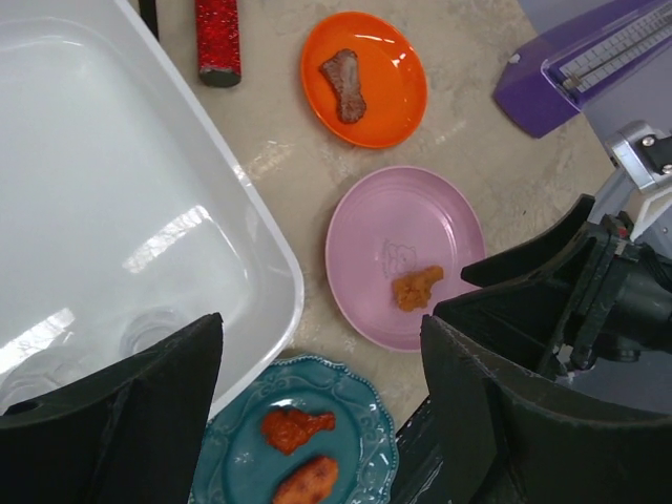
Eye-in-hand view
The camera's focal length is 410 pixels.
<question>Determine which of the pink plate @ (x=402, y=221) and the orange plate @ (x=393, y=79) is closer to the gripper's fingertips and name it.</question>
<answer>the pink plate</answer>
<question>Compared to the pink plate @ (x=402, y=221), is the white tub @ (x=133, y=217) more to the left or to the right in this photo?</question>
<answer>left</answer>
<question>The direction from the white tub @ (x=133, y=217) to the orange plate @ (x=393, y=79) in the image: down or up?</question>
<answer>up</answer>
